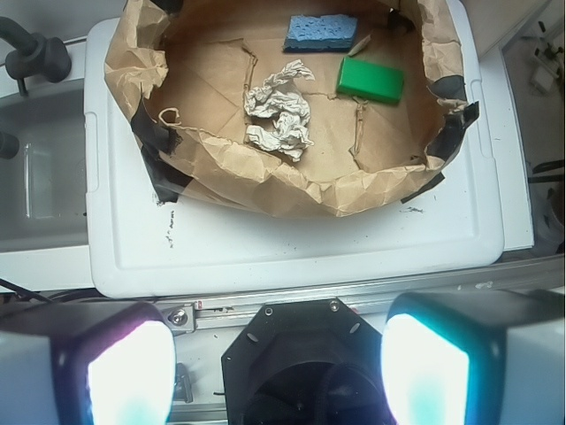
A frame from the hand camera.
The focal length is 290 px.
What's the camera's distance to pixel 439,234? roughly 10.9 in
How far apart are pixel 494,158 and pixel 141,285 in real space, point to point? roughly 14.7 in
What is the distance between the camera and pixel 463,103? roughly 6.8 in
